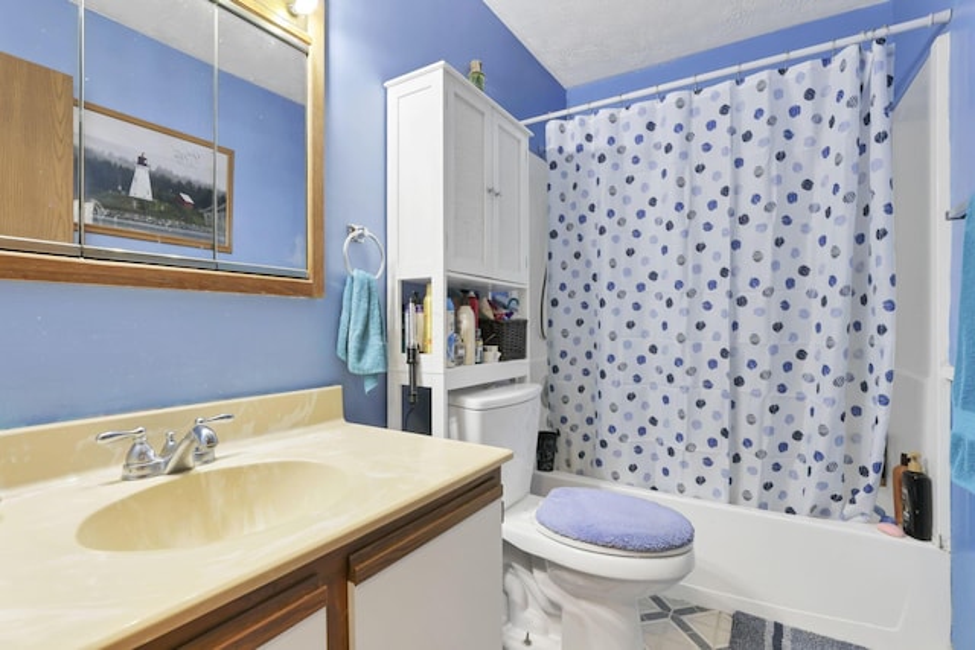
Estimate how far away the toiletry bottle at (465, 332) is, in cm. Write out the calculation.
Opposite edges: (466, 300), (471, 364)
True size ≈ 21.8 cm
Size in the image = √((471 − 466)² + (364 − 300)²) = 64 px
Focal length ≈ 450 px
Depth = focal length × true size ÷ size in the image = 450 × 21.8 ÷ 64 = 153.3 cm
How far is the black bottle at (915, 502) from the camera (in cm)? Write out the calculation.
Opposite edges: (916, 455), (919, 540)
True size ≈ 27.9 cm
Size in the image = √((919 − 916)² + (540 − 455)²) = 85 px
Depth = focal length × true size ÷ size in the image = 450 × 27.9 ÷ 85 = 147.7 cm
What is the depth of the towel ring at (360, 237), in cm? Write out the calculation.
Opposite edges: (350, 224), (350, 272)
True size ≈ 14.7 cm
Size in the image = 272 − 224 = 48 px
Depth = focal length × true size ÷ size in the image = 450 × 14.7 ÷ 48 = 137.8 cm
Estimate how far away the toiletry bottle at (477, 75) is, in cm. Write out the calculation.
Opposite edges: (479, 60), (479, 89)
True size ≈ 11.0 cm
Size in the image = 89 − 60 = 29 px
Depth = focal length × true size ÷ size in the image = 450 × 11.0 ÷ 29 = 170.7 cm
